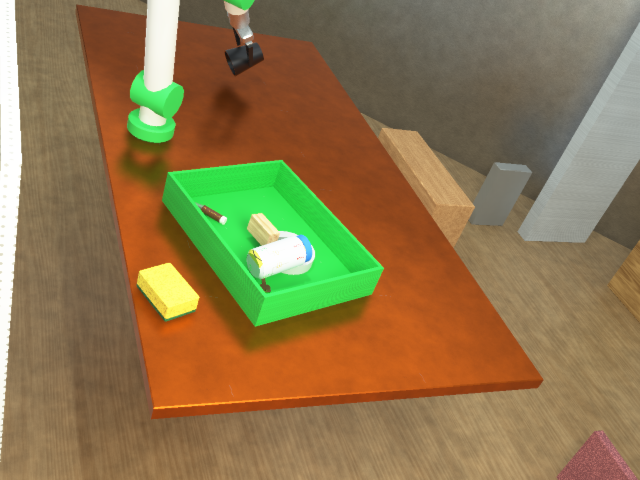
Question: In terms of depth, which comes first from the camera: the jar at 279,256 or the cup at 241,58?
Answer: the jar

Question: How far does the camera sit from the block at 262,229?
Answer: around 1.49 m

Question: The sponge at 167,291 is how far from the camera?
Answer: around 1.30 m

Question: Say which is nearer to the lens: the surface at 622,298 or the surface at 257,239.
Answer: the surface at 257,239

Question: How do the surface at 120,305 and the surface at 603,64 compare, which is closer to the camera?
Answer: the surface at 120,305

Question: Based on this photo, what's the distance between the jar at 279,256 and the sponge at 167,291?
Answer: around 0.24 m

